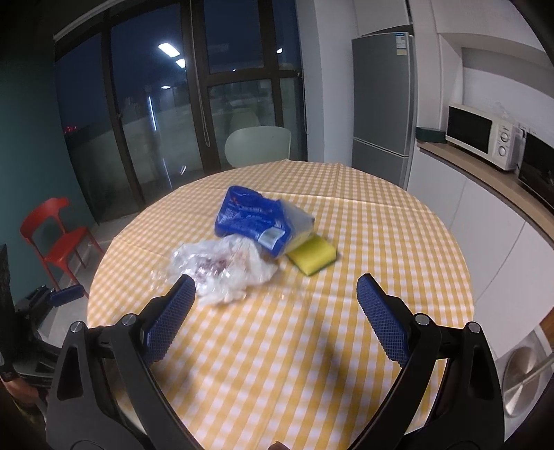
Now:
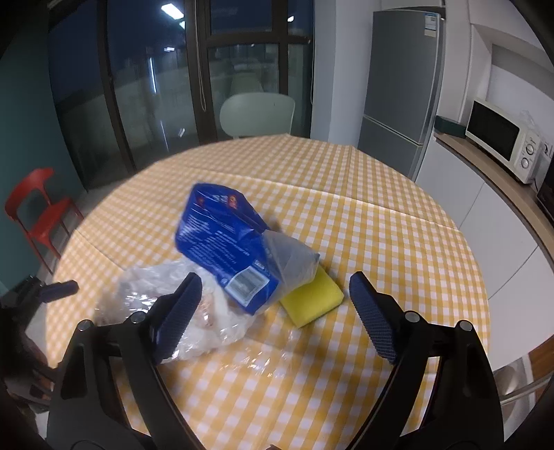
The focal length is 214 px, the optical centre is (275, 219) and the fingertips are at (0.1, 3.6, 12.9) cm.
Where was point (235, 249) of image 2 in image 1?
[261, 221]
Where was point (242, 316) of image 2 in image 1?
[268, 264]
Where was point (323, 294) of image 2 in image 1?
[322, 249]
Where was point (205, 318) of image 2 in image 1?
[243, 265]
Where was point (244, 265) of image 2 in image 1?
[268, 226]
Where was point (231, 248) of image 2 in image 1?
[259, 221]
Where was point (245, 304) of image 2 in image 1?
[271, 248]
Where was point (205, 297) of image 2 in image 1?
[243, 251]
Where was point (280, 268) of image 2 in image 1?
[291, 221]
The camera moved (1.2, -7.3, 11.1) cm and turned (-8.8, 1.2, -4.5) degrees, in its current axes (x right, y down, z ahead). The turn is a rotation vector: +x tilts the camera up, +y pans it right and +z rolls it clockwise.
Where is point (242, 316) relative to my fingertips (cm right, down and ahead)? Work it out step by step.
Match in image 1: (268, 264)
Lens distortion: too large to triangulate
Depth ≈ 17.6 cm
Right of the camera ≈ -3.0 cm
Down from the camera ≈ 8.7 cm
Offset = (right, down, depth) - fingertips = (-3.0, 8.7, 17.6) - (0.1, 3.6, 12.9) = (-3.1, 5.1, 4.7) cm
Between the fingers? no
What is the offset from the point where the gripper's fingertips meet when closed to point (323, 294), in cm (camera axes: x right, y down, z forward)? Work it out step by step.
Match in image 1: (322, 249)
Lens distortion: small
Corrected for the turn = (322, 249) rotated by (8.8, -1.2, 4.5) degrees = (316, 219)
Disparity in y = 219 - 294 = -75 px
Pixels from centre = 219 - 219 = 0 px
Depth = (focal length · move down - pixels from centre · move ahead) / disparity = (214 · (-7.3) - 0 · 11.1) / (-75) = (-1562.2 - 0) / (-75) = -1562.2 / (-75) = 20.8 cm
Right of the camera ≈ 4.9 cm
Down from the camera ≈ 7.8 cm
Offset = (right, down, depth) - fingertips = (4.9, 7.8, 20.8) - (0.1, 3.6, 12.9) = (4.8, 4.2, 7.9) cm
Between the fingers? no
